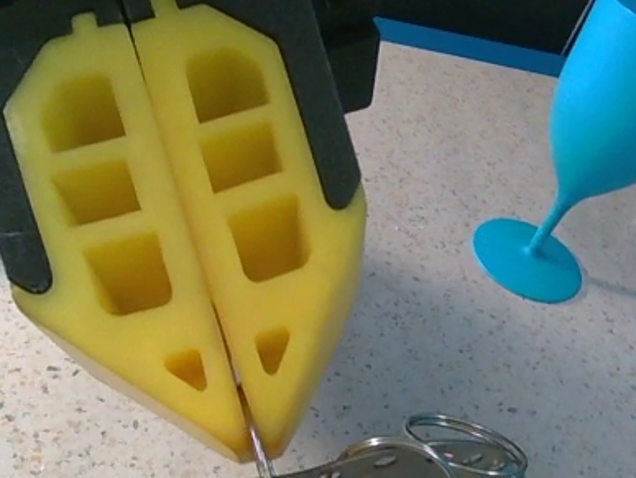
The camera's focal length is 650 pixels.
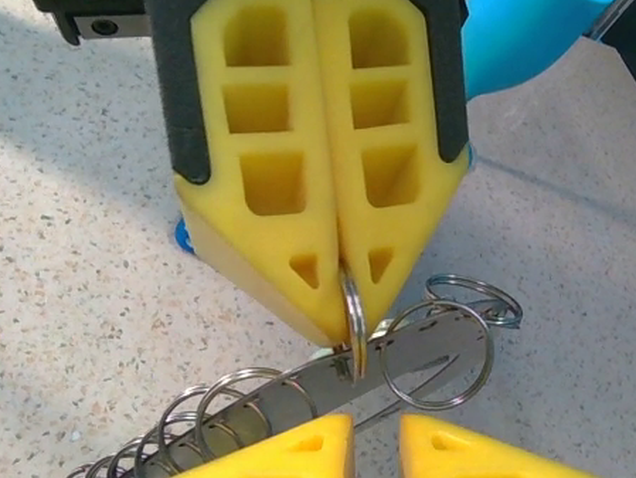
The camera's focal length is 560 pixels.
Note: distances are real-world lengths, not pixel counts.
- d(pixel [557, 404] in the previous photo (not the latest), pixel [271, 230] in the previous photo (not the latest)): 29.4 centimeters
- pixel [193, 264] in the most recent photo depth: 31.6 centimeters
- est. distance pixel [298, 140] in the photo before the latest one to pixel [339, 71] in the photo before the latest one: 5.7 centimeters
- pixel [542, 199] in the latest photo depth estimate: 46.8 centimeters
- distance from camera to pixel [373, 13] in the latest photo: 9.4 centimeters
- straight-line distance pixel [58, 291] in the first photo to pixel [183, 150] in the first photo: 2.6 centimeters
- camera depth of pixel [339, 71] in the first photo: 14.6 centimeters
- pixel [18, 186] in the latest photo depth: 30.6 centimeters
